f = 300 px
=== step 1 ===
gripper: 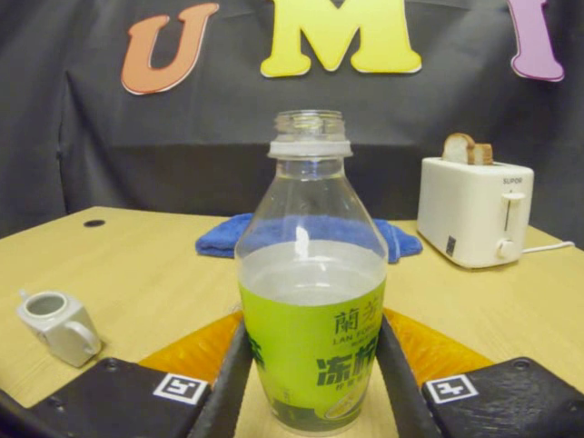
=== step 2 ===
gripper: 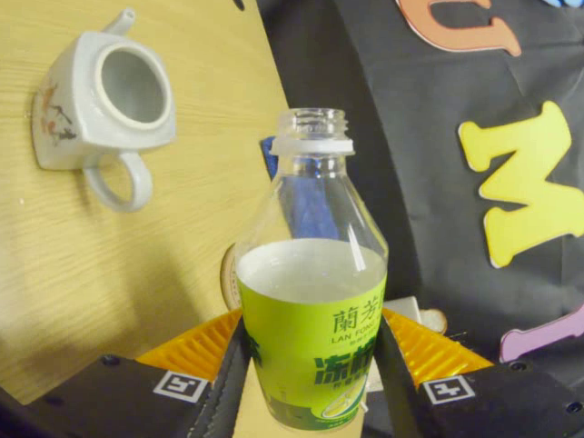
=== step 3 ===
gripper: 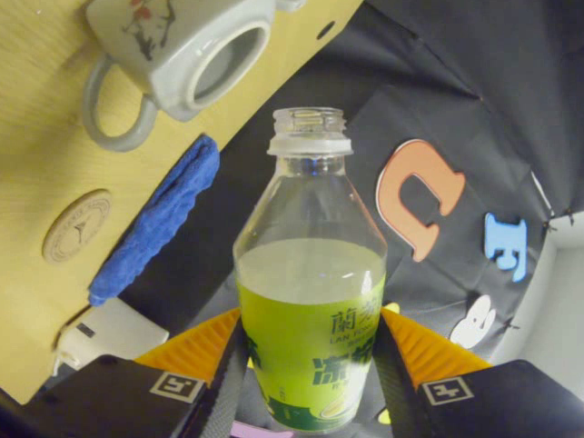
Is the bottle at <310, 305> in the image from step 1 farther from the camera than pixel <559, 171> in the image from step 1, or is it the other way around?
Pixel <559, 171> in the image from step 1
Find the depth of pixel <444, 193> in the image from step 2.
546 mm
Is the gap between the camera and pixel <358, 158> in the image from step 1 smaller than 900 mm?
Yes
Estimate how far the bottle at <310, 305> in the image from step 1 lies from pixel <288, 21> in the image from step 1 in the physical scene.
707 mm
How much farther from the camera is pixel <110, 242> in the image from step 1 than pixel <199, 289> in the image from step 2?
246 mm
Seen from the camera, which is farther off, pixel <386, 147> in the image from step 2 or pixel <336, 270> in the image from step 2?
Pixel <386, 147> in the image from step 2
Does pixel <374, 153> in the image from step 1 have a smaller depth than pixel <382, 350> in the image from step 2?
No
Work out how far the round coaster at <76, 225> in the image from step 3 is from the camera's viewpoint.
242 mm
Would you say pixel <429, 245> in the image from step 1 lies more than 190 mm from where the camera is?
Yes
